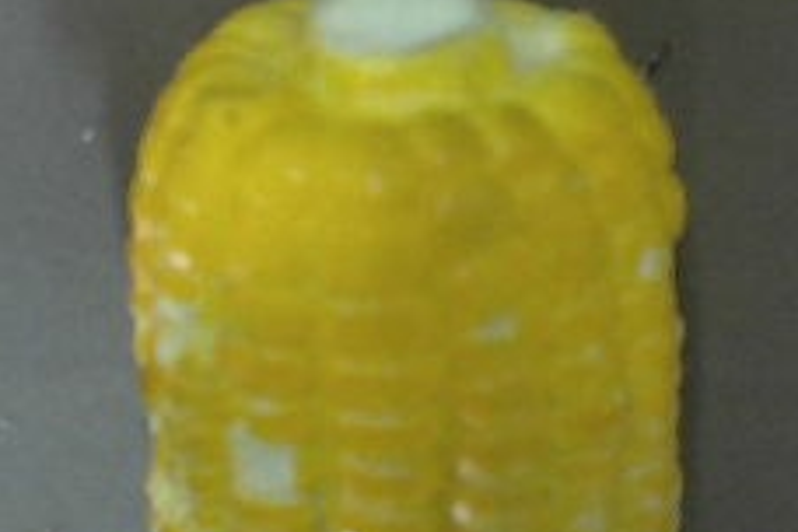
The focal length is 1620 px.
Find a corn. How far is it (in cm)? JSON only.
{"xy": [407, 201], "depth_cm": 12.4}
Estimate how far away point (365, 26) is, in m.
0.134
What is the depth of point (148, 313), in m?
0.134
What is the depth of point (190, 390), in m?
0.131
